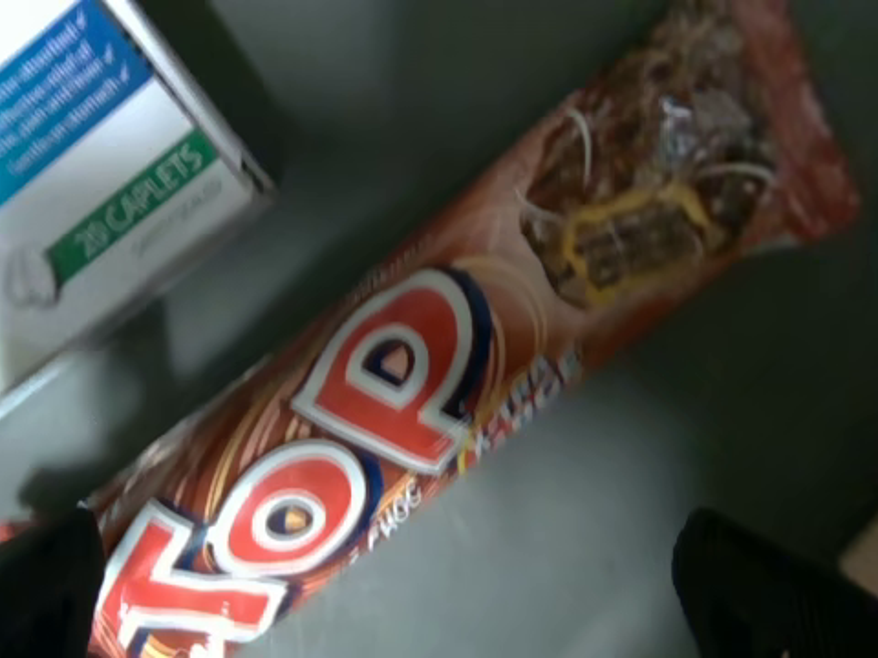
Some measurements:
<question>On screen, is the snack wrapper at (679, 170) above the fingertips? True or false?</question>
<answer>True</answer>
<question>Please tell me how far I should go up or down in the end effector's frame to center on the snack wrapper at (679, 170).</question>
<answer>Up 5.2 cm</answer>
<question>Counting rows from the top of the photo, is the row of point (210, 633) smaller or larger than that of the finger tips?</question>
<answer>Larger</answer>
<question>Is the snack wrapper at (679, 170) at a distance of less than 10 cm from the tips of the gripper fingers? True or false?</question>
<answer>True</answer>
